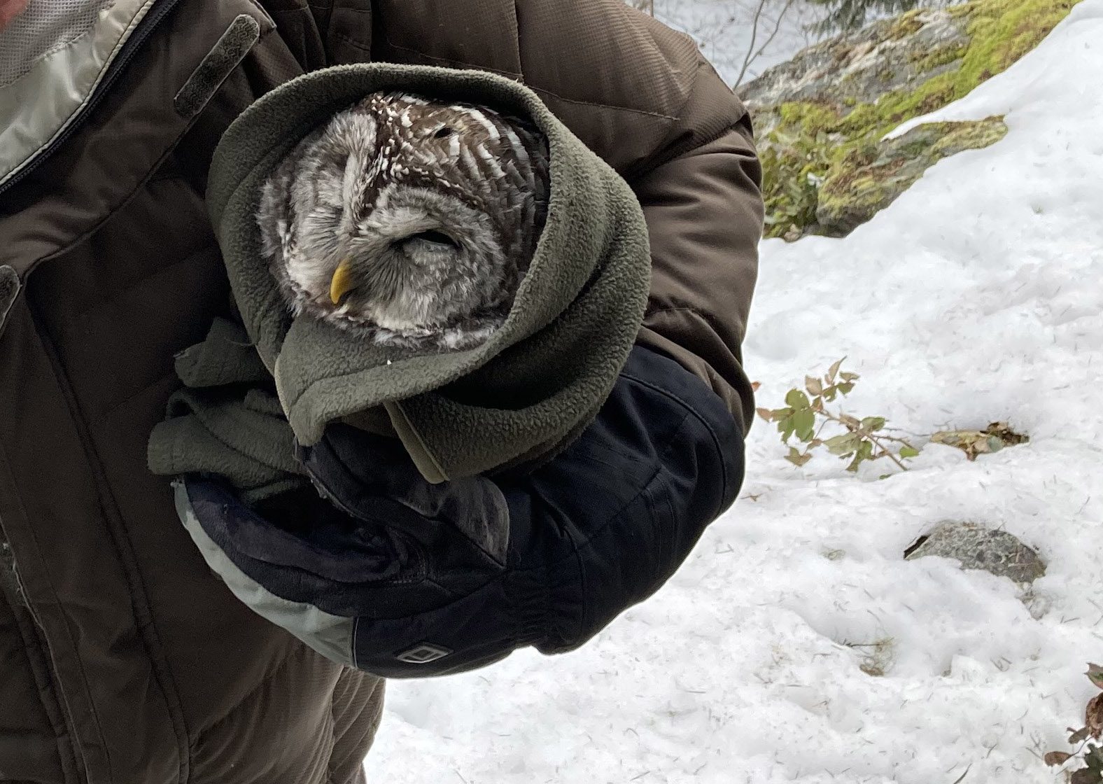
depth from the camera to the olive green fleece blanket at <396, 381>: 76.5 cm.
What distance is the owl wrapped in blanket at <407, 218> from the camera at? 82.4 cm.
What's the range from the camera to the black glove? 81.4 cm.
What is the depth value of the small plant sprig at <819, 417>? 180.4 cm.
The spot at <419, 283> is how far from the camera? 83.3 cm.
